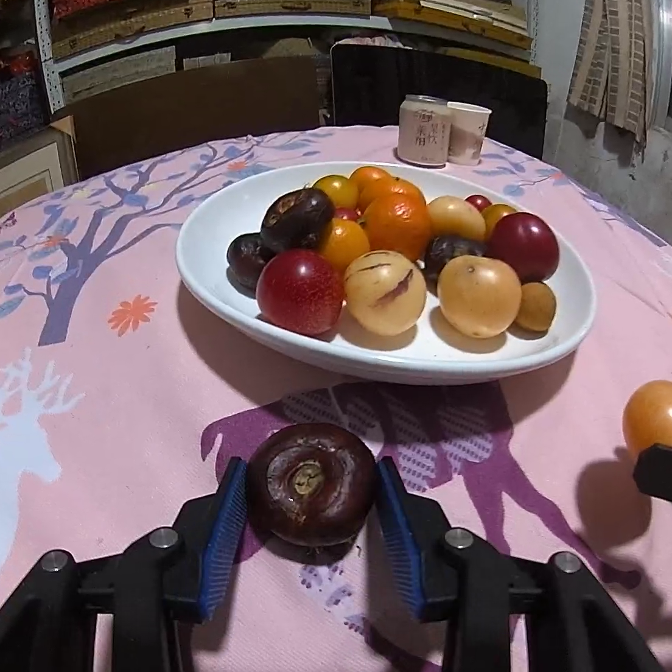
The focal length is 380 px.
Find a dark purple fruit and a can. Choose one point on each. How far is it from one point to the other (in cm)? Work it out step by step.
Dark purple fruit: pixel (310, 475), depth ~ 11.3 cm
Can: pixel (425, 118), depth ~ 34.9 cm
Offset across the image ~ 35.8 cm
Depth offset = 34.9 - 11.3 = 23.6 cm
Straight-line distance = sqrt(offset across the image**2 + depth offset**2) = sqrt(35.8**2 + 23.6**2) = 42.9 cm
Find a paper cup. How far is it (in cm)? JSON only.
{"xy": [469, 118], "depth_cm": 36.0}
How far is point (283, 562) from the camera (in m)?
0.12
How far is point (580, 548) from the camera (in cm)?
10.8
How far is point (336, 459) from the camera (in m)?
0.12
